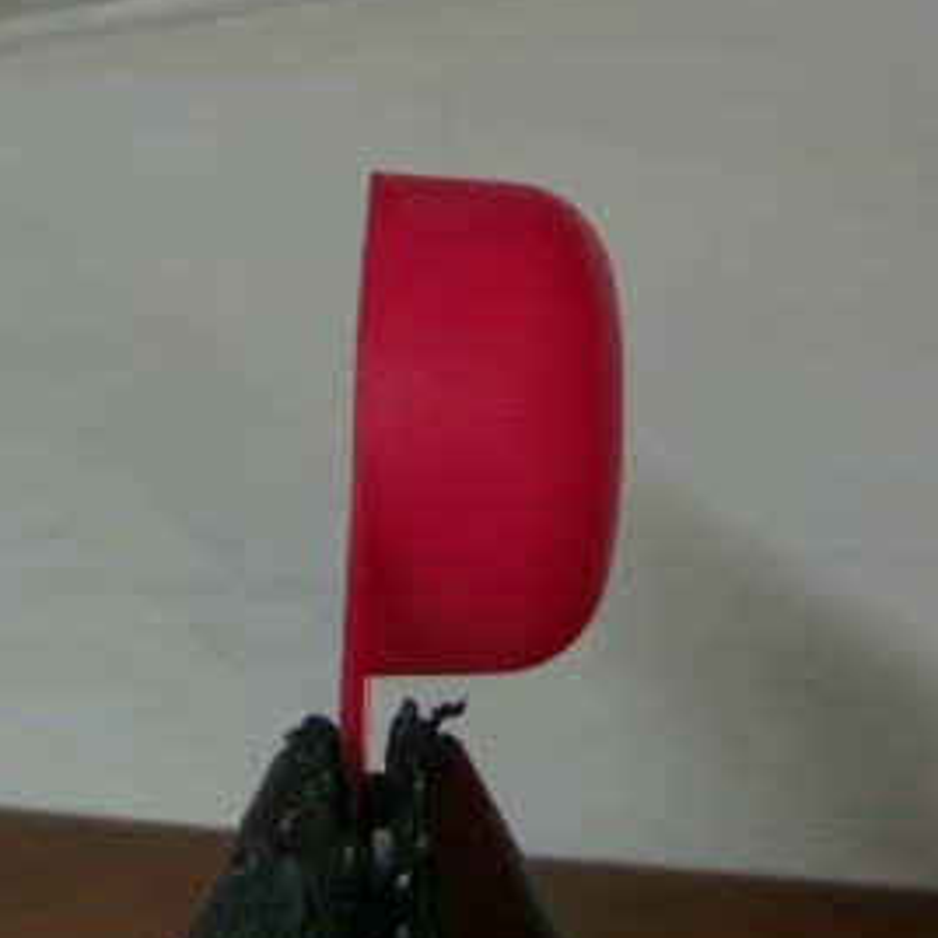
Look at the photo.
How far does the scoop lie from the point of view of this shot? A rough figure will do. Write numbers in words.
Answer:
ten centimetres
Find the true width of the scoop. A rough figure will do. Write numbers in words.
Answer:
two centimetres
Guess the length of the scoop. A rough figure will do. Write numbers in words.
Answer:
five centimetres
